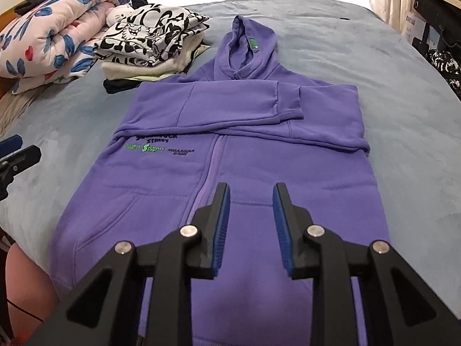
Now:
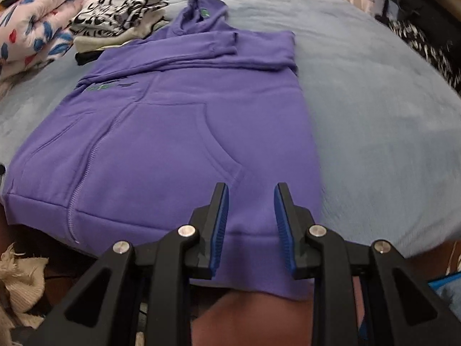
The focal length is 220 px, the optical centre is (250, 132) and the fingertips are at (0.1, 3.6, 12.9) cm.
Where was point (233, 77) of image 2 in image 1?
[307, 161]
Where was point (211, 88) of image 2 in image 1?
[287, 177]
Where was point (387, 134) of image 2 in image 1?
[445, 239]
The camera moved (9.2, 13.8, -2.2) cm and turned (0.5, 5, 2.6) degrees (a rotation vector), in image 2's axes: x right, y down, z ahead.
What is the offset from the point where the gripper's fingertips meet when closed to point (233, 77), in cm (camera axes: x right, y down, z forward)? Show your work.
Same point in image 1: (307, 161)
Lens distortion: small
With the camera's turn undone = (307, 161) rotated by (-0.5, -5, -2.6) degrees = (288, 160)
Parallax in y = 160 - 77 = 83 px
Pixels from centre = 160 - 132 = 28 px
Depth = (focal length * move down - pixels from centre * move ahead) / parallax = (220 * 13.8 - 28 * (-2.2)) / 83 = (3036 - (-61.6)) / 83 = 3097.6 / 83 = 37.3 cm
Right of the camera = (x - centre x) * depth / focal length = (233 - 250) * 37.3 / 220 = -2.9 cm
Down from the camera = (y - centre y) * depth / focal length = (77 - 132) * 37.3 / 220 = -9.3 cm
Offset = (right, down, depth) - fingertips = (-2.9, -9.3, 37.3) - (0.1, 3.6, 12.9) = (-3.0, -12.9, 24.4) cm
Would the fingertips close on that exact spot? no
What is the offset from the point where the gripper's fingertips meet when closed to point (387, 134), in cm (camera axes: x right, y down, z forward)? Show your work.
Same point in image 1: (445, 239)
Lens distortion: too large to triangulate
Estimated depth: about 23.4 cm
Right of the camera: about 17.0 cm
Down from the camera: about 0.3 cm
Offset = (right, down, depth) - fingertips = (17.0, 0.3, 23.4) - (0.1, 3.6, 12.9) = (16.9, -3.3, 10.5) cm
Would the fingertips close on that exact spot? no
